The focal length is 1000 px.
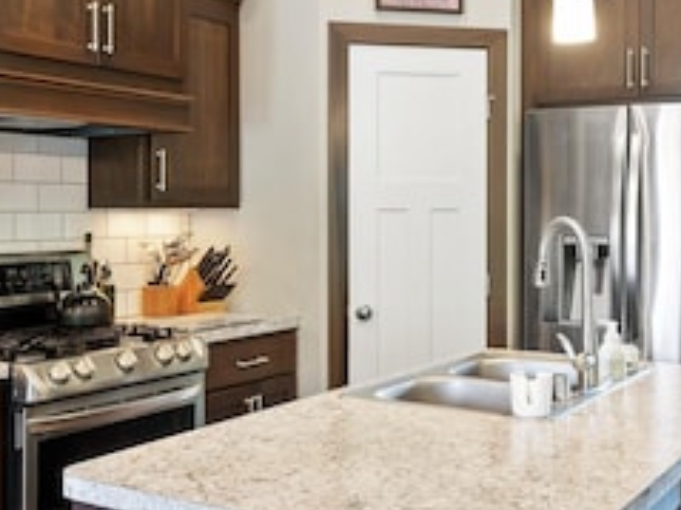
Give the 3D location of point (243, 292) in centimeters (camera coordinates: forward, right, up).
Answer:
(431, -41, -16)

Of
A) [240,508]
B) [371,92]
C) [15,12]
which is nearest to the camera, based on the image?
[240,508]

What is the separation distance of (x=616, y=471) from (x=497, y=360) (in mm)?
1167

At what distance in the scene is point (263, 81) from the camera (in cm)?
422

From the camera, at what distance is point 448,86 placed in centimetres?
421

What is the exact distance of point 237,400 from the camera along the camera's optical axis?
385 centimetres

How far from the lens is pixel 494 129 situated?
4303 mm

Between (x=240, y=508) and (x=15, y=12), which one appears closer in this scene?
(x=240, y=508)

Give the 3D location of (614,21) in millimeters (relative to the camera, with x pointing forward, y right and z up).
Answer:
(4265, 1188, 1013)

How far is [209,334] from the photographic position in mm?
3728

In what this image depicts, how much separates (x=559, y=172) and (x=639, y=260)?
52 cm

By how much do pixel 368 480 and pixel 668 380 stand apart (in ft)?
3.99

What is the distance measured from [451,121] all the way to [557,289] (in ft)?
2.77

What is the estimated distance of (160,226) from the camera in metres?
4.35

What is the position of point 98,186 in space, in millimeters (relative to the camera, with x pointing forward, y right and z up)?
(4029, -956, 274)

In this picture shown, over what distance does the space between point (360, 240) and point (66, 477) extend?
245 cm

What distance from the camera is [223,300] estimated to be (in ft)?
14.2

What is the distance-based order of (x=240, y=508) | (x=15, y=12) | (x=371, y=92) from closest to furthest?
(x=240, y=508), (x=15, y=12), (x=371, y=92)

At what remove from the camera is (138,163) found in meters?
3.89

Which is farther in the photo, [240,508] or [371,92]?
[371,92]

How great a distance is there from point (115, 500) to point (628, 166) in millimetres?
3011

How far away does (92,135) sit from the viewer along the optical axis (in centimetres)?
395
